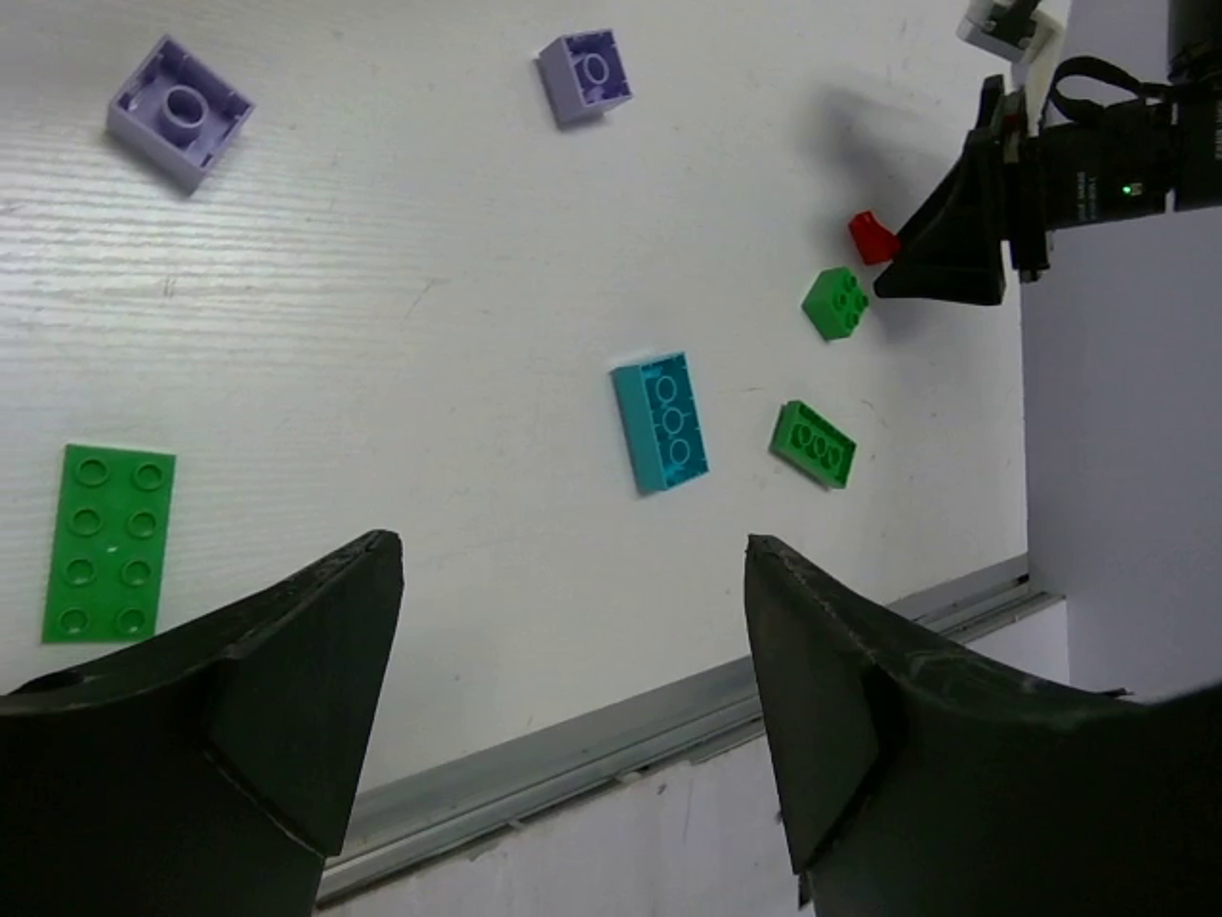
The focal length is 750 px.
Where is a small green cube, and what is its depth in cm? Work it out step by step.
Location: (837, 300)
Endpoints: (818, 278), (854, 327)
Apparent size = sqrt((854 - 818)^2 + (327 - 278)^2) = 61 px
Real size: about 3.8 cm
Distance = focal length * real size / apparent size = 750 * 3.8 / 61 = 46.7 cm
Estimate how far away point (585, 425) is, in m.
0.368
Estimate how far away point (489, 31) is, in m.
0.333
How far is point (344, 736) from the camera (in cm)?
11.8
